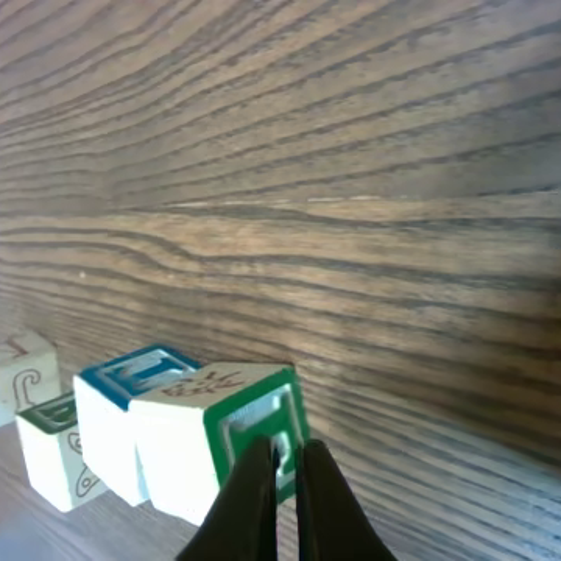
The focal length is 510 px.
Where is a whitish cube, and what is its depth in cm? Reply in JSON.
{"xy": [201, 418], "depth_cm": 10.4}
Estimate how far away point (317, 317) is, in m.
0.119
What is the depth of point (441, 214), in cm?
9.3
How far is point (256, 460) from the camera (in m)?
0.082
